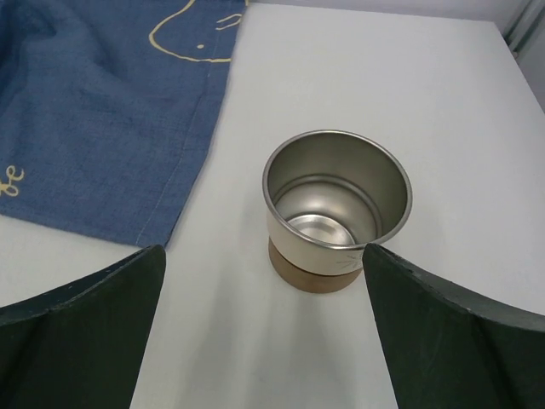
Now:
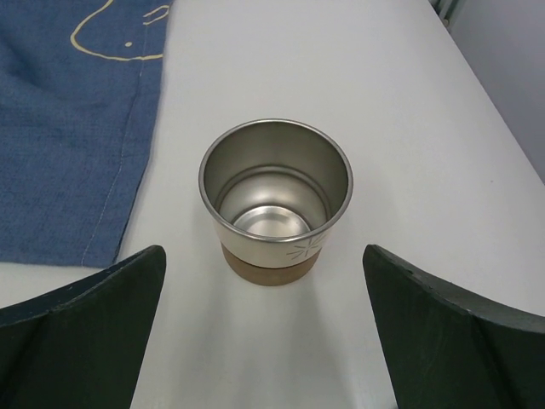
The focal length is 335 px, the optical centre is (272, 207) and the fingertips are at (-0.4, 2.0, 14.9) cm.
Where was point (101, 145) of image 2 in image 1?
[166, 137]
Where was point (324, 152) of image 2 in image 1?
[386, 170]
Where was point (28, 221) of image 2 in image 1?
[93, 198]
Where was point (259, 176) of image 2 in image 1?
[315, 185]
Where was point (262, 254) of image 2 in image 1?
[313, 258]
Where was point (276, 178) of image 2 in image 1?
[331, 189]
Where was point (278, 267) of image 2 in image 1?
[325, 275]
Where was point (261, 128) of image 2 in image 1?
[326, 138]
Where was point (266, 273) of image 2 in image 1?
[311, 278]
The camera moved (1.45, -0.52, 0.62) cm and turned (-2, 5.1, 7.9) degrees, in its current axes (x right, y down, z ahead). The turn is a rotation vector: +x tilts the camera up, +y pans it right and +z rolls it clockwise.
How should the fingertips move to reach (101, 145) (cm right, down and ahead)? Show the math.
Same point in image 1: (166, 137)
Lens distortion: small, but there's too little parallax to triangulate reliably
Depth ≈ 27.2 cm
Right of the camera ≈ -14.1 cm
Down from the camera ≈ -5.1 cm
Offset = (right, down, depth) - fingertips = (-14.1, -5.1, 27.2) - (-0.4, 2.0, 14.9) = (-13.7, -7.1, 12.3) cm
Between the fingers? no
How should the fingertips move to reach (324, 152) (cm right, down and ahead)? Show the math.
Same point in image 1: (386, 170)
Lens distortion: small
Without the rotation = (386, 170) rotated by (2, -5.1, -7.9) degrees = (347, 146)
Disparity in x = 347 - 324 = 23 px
Pixels from centre = 347 - 272 = 75 px
Depth = (focal length * move right - pixels from centre * move ahead) / disparity = (335 * 1.45 - 75 * 0.62) / 23 = (485.75 - 46.5) / 23 = 439.25 / 23 = 19.1 cm
Right of the camera = (x - centre x) * depth / focal length = (324 - 272) * 19.1 / 335 = 3.0 cm
Down from the camera = (y - centre y) * depth / focal length = (152 - 207) * 19.1 / 335 = -3.1 cm
Offset = (right, down, depth) - fingertips = (3.0, -3.1, 19.1) - (-0.4, 2.0, 14.9) = (3.4, -5.1, 4.2) cm
Between the fingers? no
